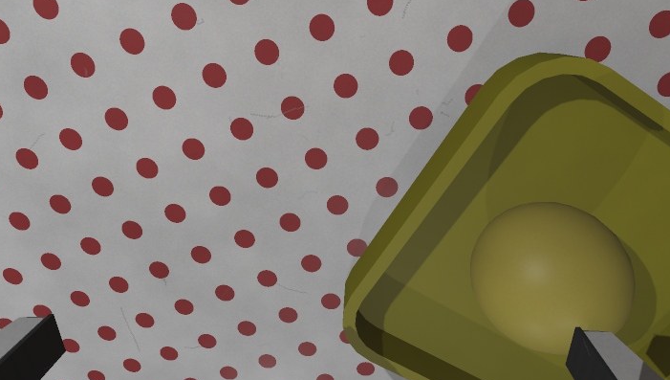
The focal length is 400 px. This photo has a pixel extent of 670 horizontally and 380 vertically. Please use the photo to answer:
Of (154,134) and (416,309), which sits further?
(416,309)

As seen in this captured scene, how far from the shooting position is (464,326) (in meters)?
0.20

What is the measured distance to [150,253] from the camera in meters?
0.20

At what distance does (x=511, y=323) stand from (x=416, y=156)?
7.4 cm

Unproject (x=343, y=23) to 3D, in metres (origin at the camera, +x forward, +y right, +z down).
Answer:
(0.152, 0.003, -0.064)

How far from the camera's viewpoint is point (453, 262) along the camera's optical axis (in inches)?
7.38

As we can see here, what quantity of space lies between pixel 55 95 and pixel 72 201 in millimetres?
49

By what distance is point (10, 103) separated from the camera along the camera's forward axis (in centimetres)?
17.4

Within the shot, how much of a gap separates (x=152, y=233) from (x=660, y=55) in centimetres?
23.0

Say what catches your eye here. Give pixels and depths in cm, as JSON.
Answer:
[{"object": "tray", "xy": [586, 167], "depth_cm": 16.5}, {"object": "ball", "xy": [551, 276], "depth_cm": 12.9}]

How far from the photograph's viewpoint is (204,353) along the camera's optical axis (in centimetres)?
22.2

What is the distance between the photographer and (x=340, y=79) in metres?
0.16

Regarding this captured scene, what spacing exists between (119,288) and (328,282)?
0.11 meters

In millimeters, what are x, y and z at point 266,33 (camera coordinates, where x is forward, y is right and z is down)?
(156, -27, -61)

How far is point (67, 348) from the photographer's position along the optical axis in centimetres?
22.7

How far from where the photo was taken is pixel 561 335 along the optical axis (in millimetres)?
131
